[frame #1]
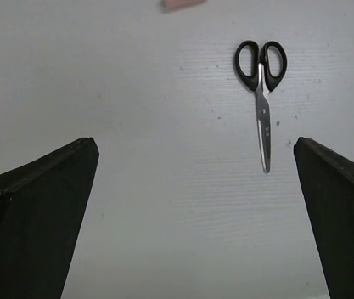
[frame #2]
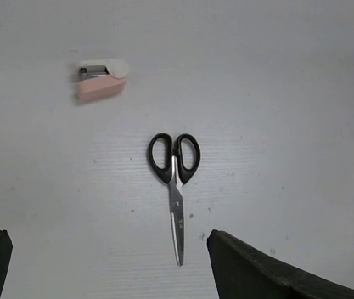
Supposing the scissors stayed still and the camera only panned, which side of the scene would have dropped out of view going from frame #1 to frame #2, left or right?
left
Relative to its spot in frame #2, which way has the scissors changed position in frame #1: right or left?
right
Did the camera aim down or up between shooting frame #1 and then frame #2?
up
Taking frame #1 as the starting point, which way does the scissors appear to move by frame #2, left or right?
left
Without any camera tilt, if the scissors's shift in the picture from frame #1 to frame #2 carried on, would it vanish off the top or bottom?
bottom
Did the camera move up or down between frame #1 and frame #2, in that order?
up
